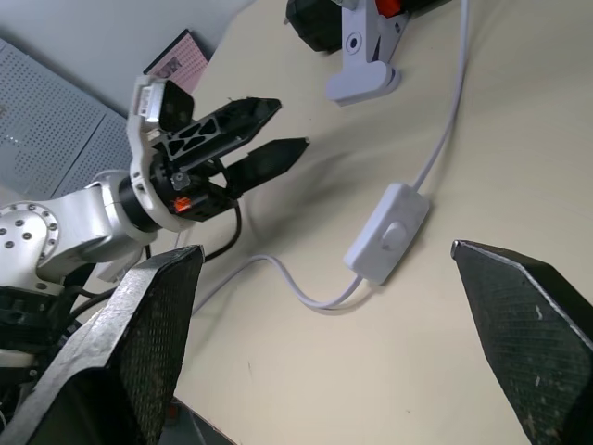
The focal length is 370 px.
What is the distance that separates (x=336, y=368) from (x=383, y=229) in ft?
0.278

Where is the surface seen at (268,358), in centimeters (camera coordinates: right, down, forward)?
(-1.6, 9.4, 25.3)

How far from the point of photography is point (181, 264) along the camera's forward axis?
0.282 ft

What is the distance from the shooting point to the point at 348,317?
0.727ft

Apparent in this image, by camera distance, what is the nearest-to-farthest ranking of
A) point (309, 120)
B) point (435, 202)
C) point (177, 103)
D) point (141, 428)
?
point (141, 428) → point (435, 202) → point (177, 103) → point (309, 120)

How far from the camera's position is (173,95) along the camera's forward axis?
0.899ft

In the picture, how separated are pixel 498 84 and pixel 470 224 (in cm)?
10.0

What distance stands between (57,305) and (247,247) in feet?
0.515

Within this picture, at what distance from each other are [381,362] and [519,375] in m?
0.128

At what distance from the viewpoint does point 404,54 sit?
0.313 m

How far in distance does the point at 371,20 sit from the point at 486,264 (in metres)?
0.280

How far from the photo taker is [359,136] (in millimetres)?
303

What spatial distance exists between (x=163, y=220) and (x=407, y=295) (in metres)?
0.171

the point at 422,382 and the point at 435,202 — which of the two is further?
the point at 435,202

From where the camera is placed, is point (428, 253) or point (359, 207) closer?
point (428, 253)

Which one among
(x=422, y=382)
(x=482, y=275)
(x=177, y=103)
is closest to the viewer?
(x=482, y=275)

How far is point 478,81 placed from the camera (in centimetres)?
24.1

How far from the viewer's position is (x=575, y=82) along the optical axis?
0.195 m

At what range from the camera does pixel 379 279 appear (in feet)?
0.698

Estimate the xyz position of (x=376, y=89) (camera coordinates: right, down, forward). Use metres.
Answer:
(0.071, -0.111, 0.304)

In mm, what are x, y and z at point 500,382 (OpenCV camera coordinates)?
(46, 35, 80)

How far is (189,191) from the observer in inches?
9.95
